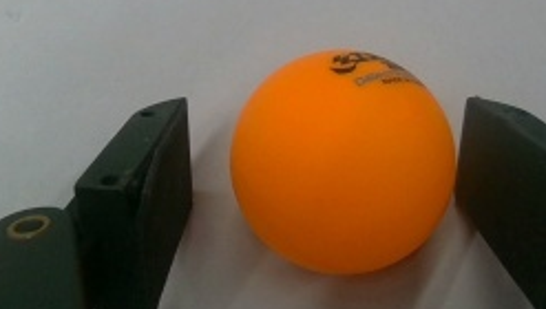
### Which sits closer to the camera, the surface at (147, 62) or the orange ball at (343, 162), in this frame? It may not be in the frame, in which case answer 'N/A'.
The orange ball at (343, 162) is closest.

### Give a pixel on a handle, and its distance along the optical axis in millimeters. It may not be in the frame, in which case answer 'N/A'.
N/A

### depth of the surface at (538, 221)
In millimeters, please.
Roughly 71 millimeters.

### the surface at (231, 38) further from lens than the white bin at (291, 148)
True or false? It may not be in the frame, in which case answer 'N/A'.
N/A

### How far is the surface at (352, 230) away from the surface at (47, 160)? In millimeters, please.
approx 76 millimeters

